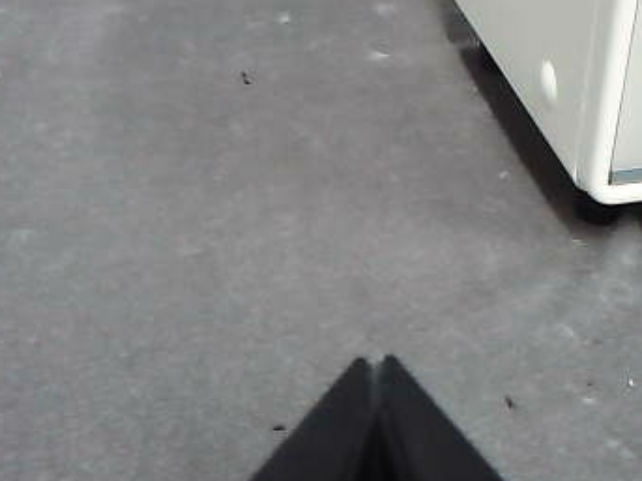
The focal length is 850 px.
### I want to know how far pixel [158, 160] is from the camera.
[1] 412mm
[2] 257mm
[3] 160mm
1

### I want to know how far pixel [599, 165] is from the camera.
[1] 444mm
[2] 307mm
2

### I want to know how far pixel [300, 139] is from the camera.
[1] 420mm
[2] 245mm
1

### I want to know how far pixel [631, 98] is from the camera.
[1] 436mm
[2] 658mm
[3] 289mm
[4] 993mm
3

